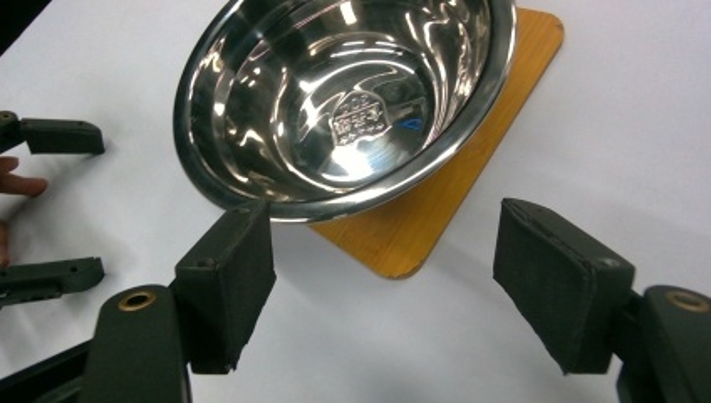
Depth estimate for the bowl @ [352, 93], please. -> Its depth is about 18.1 cm.
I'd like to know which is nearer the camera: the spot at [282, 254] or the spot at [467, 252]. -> It's the spot at [467, 252].
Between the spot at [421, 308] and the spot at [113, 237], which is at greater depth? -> The more distant is the spot at [113, 237].
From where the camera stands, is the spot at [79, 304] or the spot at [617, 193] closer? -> The spot at [617, 193], by the look of it.
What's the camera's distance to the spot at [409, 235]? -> 14.8 cm from the camera.
